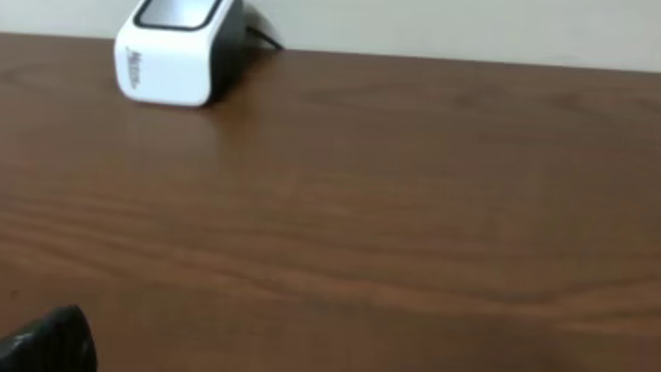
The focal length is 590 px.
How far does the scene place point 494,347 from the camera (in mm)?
298

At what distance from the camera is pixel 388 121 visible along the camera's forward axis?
1.602 feet

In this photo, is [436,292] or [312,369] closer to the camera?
[312,369]

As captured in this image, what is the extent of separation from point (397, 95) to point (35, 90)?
0.328 metres

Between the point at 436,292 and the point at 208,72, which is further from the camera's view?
the point at 208,72

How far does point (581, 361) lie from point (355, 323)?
11.4 centimetres

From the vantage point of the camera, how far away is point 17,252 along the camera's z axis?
0.374 metres

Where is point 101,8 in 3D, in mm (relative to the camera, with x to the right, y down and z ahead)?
(-244, -190, 639)

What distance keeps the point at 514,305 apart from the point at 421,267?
0.187 ft

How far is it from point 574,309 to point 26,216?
1.123 ft

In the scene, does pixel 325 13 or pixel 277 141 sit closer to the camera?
pixel 277 141

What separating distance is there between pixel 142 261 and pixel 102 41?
1.234 ft

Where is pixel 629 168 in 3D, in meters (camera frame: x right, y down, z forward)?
(0.221, -0.012, 0.418)

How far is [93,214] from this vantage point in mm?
400

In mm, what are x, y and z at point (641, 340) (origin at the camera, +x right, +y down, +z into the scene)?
(160, 79, 296)

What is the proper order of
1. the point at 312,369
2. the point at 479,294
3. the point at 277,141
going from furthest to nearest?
the point at 277,141 → the point at 479,294 → the point at 312,369

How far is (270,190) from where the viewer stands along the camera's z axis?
1.361 ft

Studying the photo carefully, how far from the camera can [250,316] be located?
0.323m

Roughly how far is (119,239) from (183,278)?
5.8 centimetres

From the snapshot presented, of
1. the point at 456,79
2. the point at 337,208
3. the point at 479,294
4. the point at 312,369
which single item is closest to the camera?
the point at 312,369

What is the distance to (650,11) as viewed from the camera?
51.6 centimetres

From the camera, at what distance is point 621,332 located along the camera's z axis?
0.982 ft

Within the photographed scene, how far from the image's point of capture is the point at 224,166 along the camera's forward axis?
44.1 centimetres
